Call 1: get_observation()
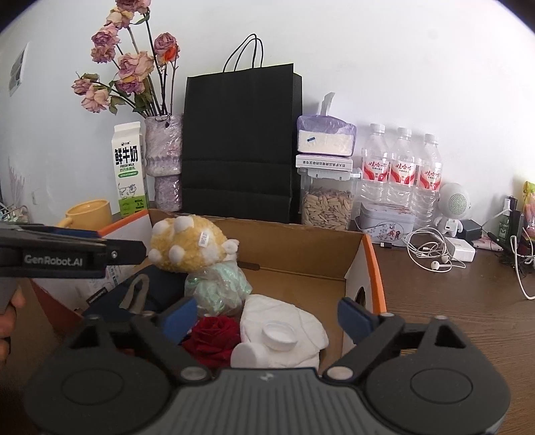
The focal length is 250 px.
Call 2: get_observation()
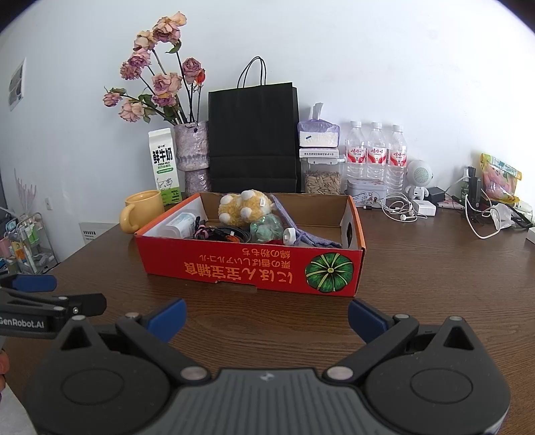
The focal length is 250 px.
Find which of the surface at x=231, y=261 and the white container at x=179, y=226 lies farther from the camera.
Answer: the white container at x=179, y=226
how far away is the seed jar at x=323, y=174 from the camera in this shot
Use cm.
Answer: around 62.8 cm
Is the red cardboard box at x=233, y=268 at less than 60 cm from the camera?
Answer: yep
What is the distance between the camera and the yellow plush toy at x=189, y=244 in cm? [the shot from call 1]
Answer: around 22.1 cm
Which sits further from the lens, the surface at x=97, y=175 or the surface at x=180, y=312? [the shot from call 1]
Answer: the surface at x=97, y=175
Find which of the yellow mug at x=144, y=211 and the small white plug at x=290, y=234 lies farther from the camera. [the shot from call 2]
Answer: the yellow mug
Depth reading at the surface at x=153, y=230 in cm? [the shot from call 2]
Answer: around 38.3 cm
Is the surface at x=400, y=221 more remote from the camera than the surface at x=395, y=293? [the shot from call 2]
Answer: yep
